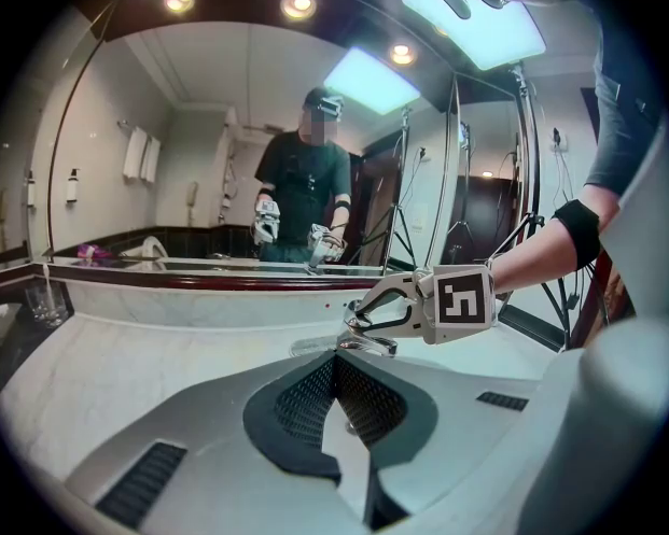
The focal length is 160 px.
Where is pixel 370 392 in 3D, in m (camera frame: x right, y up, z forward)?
(0.019, -0.067, 0.073)

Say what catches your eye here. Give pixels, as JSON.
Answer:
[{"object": "faucet", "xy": [346, 342]}, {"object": "mirror", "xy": [206, 156]}]

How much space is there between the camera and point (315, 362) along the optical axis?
0.303 ft

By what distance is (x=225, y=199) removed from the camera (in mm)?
1616

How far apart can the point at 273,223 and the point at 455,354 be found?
2.487 ft

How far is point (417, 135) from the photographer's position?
941mm

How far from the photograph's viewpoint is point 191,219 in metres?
1.227

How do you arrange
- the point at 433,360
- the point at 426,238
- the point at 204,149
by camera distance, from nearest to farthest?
the point at 433,360, the point at 426,238, the point at 204,149

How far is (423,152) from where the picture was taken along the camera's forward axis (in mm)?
907

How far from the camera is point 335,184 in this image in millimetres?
889

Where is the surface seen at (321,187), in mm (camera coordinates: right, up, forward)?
(-74, 459, 875)

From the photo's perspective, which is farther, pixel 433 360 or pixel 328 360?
pixel 433 360

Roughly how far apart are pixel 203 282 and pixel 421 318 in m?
0.397

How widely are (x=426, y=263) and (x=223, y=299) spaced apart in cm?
101.4

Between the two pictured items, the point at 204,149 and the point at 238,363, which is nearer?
the point at 238,363

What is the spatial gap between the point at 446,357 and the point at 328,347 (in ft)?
1.025

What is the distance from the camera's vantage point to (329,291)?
40.2 centimetres

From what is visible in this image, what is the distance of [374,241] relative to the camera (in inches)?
37.16
